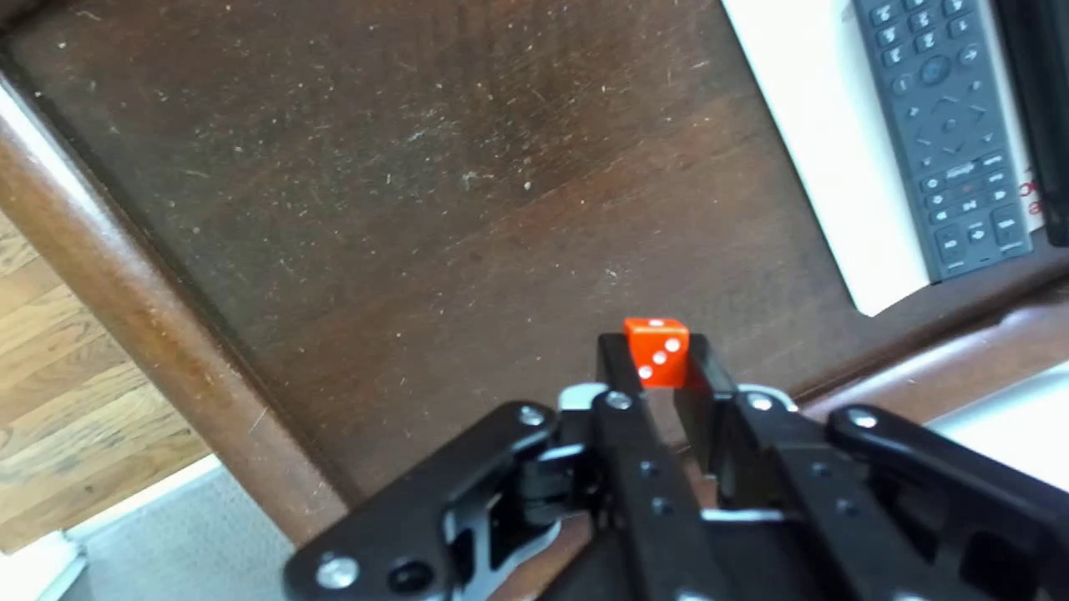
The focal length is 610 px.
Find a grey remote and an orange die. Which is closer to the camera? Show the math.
Grey remote: at (943, 140), depth: about 28.5 cm
Orange die: at (658, 354), depth: about 16.0 cm
Compare the depths: 16.0 < 28.5
Closer: orange die
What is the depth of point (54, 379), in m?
1.093
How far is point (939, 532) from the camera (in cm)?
10.6
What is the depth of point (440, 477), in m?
0.101
